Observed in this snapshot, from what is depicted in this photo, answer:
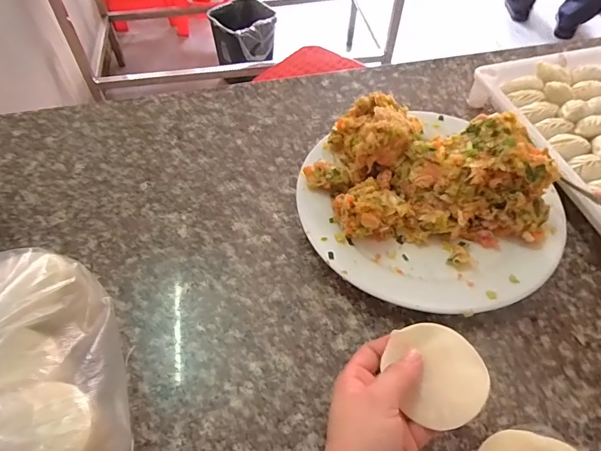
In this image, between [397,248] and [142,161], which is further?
[142,161]

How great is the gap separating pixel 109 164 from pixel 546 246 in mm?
468

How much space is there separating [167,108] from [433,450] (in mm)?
481

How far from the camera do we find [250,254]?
1.338 ft

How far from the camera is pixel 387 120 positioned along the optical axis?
1.271 feet

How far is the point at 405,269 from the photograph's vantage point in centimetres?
38.8

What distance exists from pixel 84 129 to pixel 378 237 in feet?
1.281

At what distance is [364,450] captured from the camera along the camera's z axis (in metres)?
0.245

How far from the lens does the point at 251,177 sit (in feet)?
1.539

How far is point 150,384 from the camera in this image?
32.9 centimetres

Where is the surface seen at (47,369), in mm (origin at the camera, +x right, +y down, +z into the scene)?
(-180, 102, 273)

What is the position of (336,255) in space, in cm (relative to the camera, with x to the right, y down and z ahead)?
(3.2, 2.8, 38.3)

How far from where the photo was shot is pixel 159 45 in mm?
2068

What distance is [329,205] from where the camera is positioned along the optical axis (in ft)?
1.382

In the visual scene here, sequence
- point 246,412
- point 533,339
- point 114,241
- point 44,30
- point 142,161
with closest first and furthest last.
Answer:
1. point 246,412
2. point 533,339
3. point 114,241
4. point 142,161
5. point 44,30

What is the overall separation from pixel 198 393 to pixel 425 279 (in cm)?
22.2

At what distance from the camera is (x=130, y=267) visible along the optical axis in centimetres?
39.6

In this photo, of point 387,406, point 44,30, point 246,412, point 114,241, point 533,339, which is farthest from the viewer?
point 44,30

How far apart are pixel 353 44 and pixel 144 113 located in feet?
5.174

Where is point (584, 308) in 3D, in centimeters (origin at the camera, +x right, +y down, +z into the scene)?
(24.8, 7.4, 38.3)

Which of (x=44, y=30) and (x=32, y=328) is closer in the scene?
(x=32, y=328)

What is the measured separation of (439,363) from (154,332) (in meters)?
0.236

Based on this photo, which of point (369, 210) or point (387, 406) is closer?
point (387, 406)
